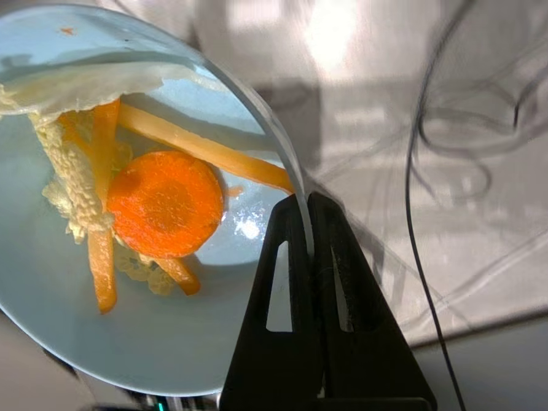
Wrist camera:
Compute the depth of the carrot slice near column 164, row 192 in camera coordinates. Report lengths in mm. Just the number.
117
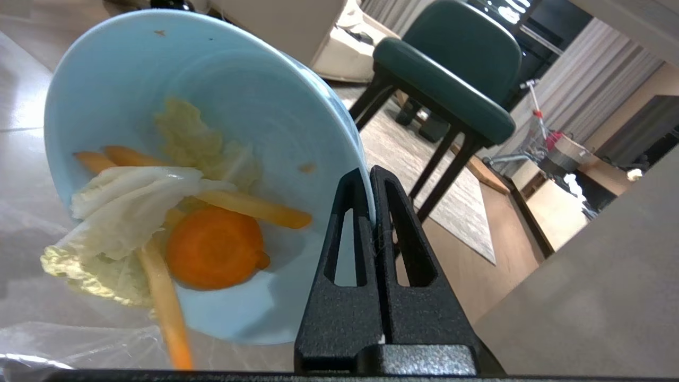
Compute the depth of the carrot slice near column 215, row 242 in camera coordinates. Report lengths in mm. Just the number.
146
